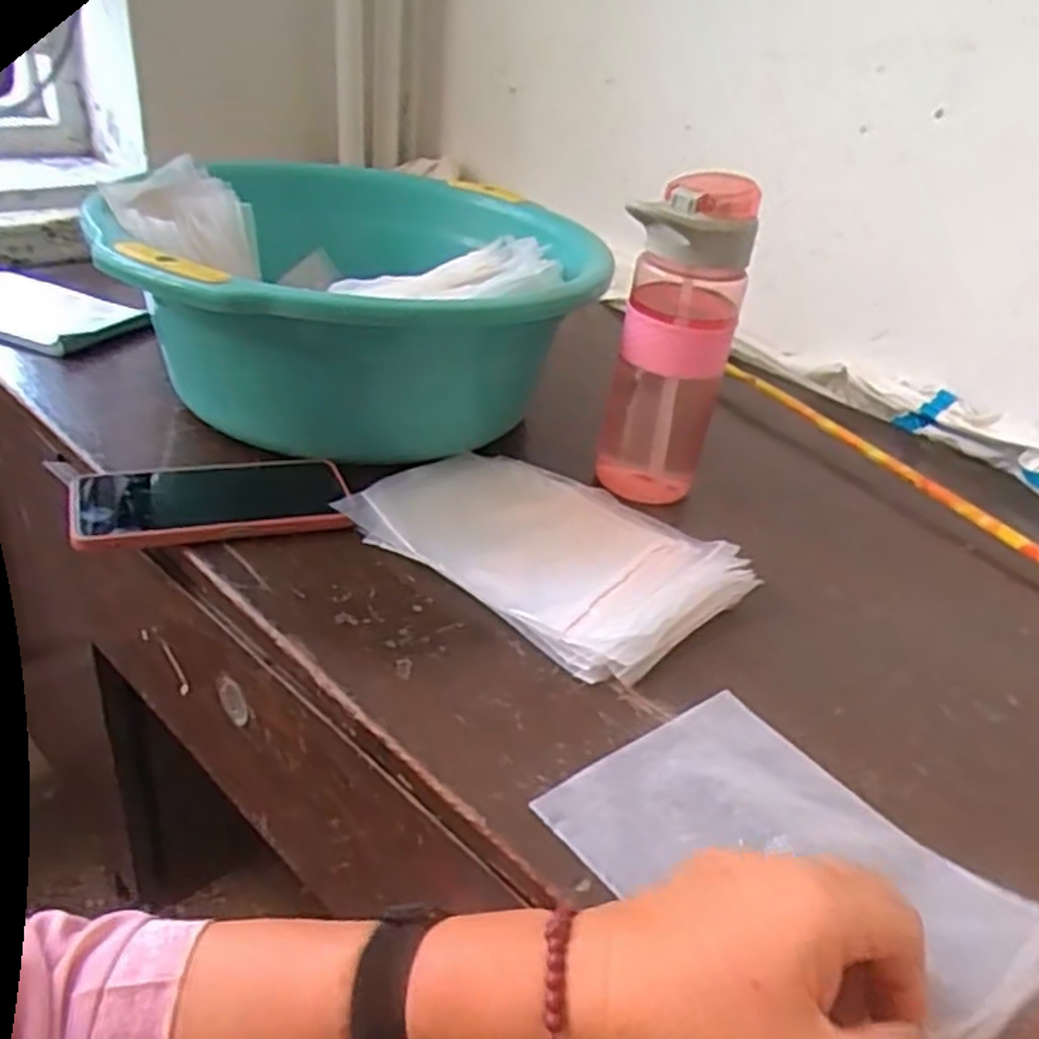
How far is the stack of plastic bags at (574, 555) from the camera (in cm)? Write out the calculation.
Endpoints: (356, 492), (700, 628)
Physical span: about 24.1 cm
Apparent span = sqrt((700 - 356)^2 + (628 - 492)^2) = 370 px
Focal length: about 850 px
Depth = focal length * physical span / apparent span = 850 * 24.1 / 370 = 55.4 cm
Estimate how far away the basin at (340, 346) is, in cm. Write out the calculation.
Endpoints: (81, 224), (608, 288)
Physical span: about 42.5 cm
Apparent span = sqrt((608 - 81)^2 + (288 - 224)^2) = 531 px
Depth = focal length * physical span / apparent span = 850 * 42.5 / 531 = 68.0 cm
